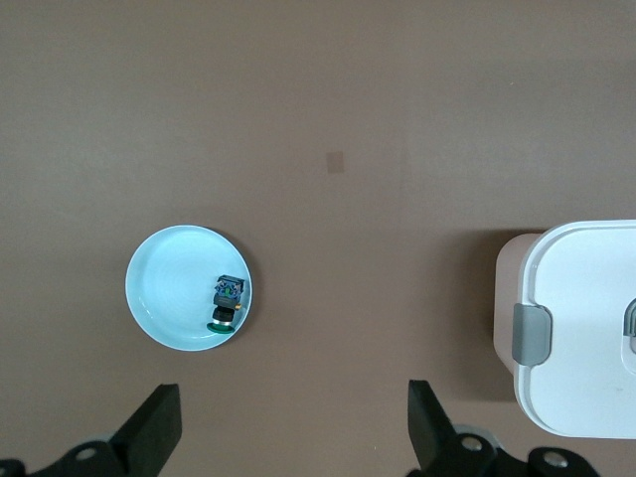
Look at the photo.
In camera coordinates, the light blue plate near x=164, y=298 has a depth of 0.572 metres.
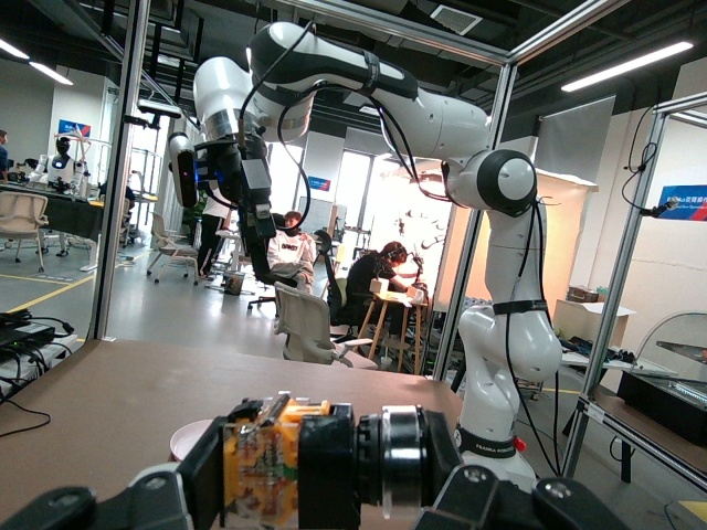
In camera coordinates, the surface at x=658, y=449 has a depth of 1.415 metres.
